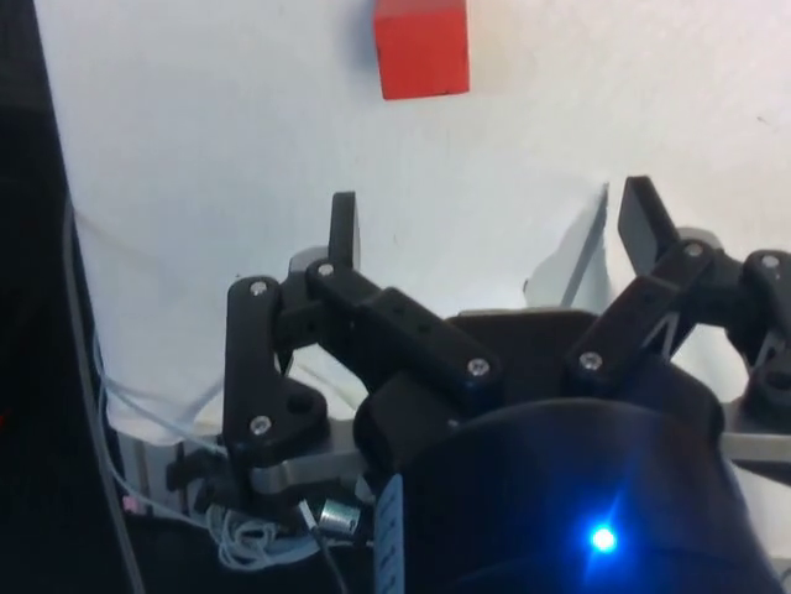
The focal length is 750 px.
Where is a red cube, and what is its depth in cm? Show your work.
Position in the image: (422, 48)
Edge pixels: (375, 50), (467, 46)
Size in the image = sqrt((467 - 375)^2 + (50 - 46)^2) = 92 px
Actual size: about 4.9 cm
Depth = focal length * actual size / size in the image = 750 * 4.9 / 92 = 39.9 cm
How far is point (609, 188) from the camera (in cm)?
51.7
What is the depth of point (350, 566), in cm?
86.1
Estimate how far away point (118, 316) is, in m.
0.639
